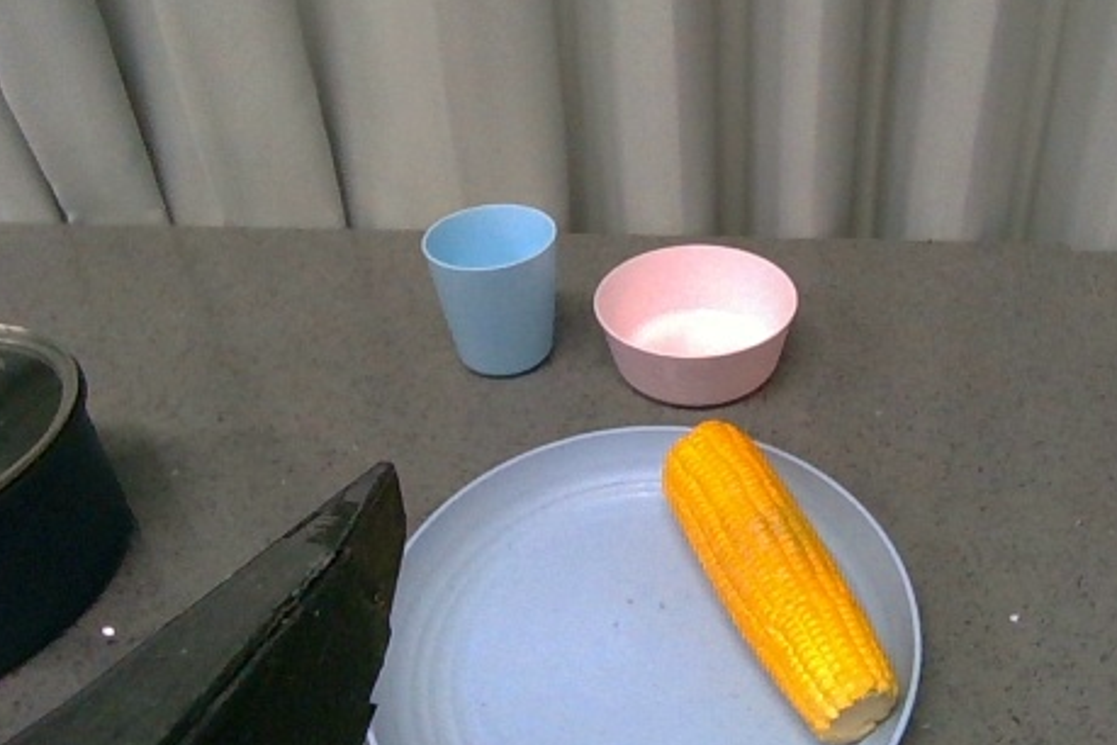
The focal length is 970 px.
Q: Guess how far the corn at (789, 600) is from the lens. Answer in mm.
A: Maybe 379 millimeters.
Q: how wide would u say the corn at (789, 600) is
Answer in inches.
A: Around 1.9 inches, I'd say.
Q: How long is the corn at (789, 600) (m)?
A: Roughly 0.151 meters at its longest.
